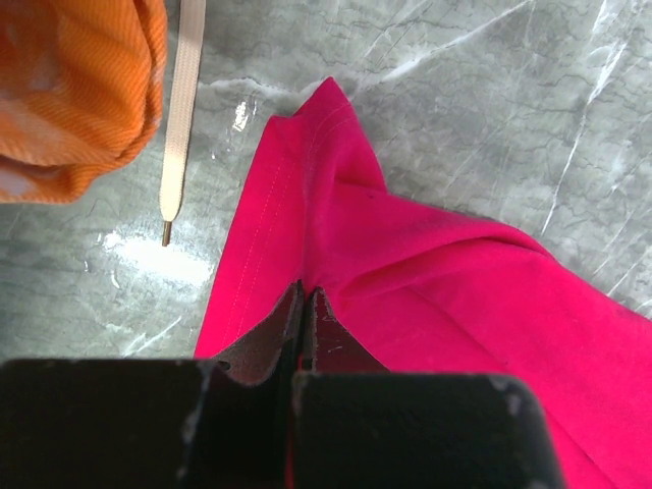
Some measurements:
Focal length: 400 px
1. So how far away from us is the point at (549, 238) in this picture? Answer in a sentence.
The point at (549, 238) lies at roughly 22.9 cm from the camera.
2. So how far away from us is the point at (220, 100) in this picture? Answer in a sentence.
The point at (220, 100) lies at roughly 18.7 cm from the camera.
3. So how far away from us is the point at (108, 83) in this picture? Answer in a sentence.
The point at (108, 83) lies at roughly 8.2 cm from the camera.
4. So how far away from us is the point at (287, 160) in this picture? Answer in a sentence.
The point at (287, 160) lies at roughly 19.0 cm from the camera.
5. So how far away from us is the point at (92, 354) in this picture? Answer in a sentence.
The point at (92, 354) lies at roughly 21.5 cm from the camera.
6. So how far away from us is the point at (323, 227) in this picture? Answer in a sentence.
The point at (323, 227) lies at roughly 17.9 cm from the camera.
